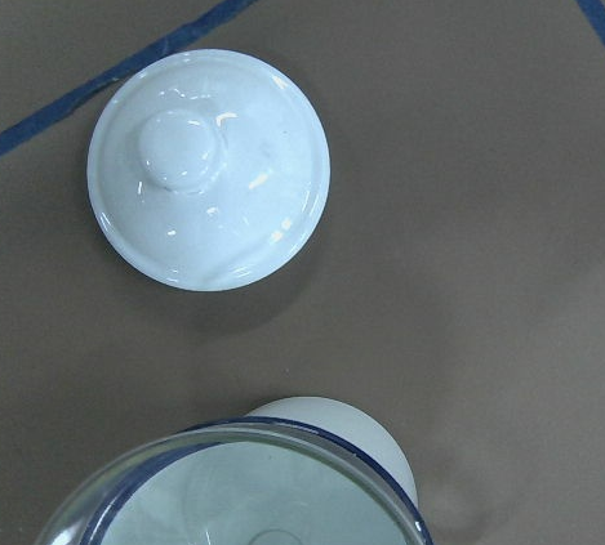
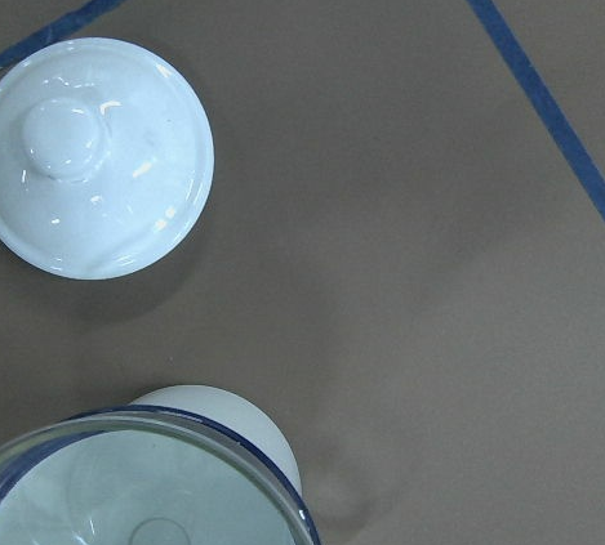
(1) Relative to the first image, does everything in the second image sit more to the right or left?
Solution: Left.
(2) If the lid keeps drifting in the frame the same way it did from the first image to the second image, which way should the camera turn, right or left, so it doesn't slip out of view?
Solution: Left.
